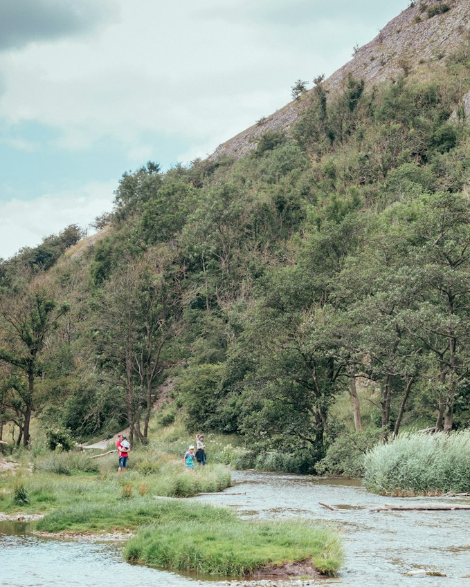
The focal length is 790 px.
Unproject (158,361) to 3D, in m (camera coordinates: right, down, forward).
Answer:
(-6.61, 5.91, 69.55)

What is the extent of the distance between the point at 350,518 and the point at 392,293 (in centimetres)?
2194

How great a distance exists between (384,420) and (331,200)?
3506 cm

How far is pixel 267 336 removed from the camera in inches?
2067

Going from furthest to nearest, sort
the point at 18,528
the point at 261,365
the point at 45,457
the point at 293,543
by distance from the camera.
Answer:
the point at 261,365, the point at 45,457, the point at 18,528, the point at 293,543

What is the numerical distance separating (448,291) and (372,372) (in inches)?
290

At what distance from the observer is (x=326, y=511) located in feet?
88.3

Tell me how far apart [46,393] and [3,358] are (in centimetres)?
562

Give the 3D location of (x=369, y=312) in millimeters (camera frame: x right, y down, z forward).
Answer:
(7899, 1144, 46171)

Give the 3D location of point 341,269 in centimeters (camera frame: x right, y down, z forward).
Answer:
(807, -183, 5945)

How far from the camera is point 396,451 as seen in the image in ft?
108

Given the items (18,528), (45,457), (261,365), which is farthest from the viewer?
(261,365)

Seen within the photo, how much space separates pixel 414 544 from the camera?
19.8 metres

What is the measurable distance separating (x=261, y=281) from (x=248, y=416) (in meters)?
17.7

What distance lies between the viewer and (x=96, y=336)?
7199cm

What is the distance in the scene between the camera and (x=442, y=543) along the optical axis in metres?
19.9

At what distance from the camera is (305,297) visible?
2191 inches

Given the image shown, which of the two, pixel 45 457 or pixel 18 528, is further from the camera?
pixel 45 457

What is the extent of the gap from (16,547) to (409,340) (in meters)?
30.1

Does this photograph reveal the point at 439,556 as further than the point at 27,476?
No

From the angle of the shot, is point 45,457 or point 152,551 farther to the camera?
point 45,457

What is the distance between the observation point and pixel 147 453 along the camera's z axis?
49659mm

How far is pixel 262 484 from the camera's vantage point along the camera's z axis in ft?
132
